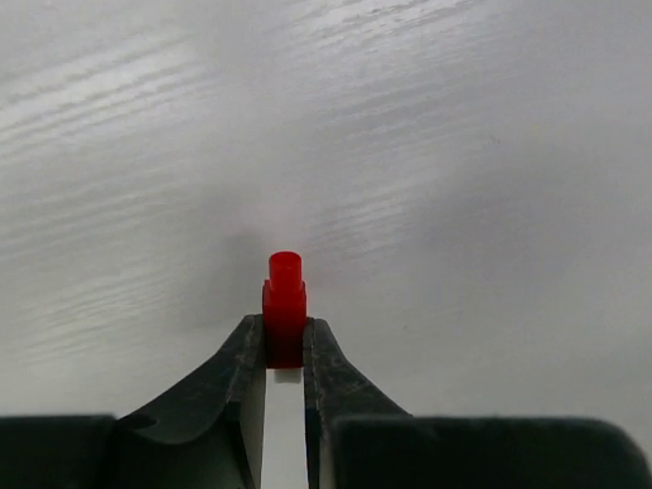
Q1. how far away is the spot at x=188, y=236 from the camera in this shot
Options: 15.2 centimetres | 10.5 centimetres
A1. 15.2 centimetres

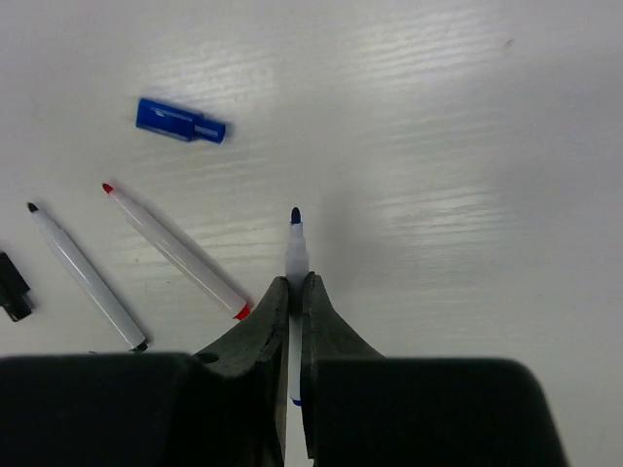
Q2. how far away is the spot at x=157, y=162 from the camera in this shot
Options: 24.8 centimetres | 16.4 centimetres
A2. 16.4 centimetres

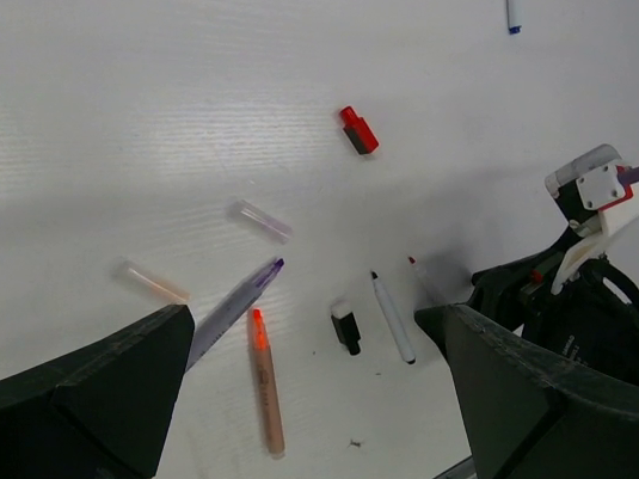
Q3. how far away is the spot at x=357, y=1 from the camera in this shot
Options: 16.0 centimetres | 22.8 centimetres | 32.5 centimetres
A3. 32.5 centimetres

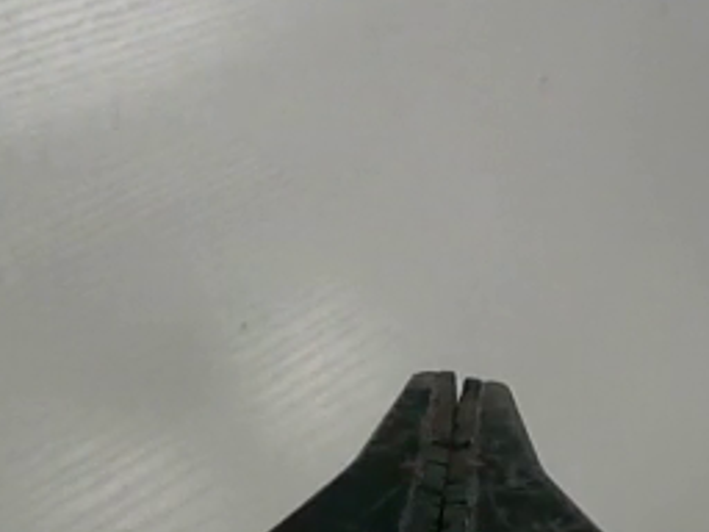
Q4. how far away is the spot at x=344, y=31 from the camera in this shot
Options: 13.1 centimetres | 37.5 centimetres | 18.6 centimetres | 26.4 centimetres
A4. 37.5 centimetres

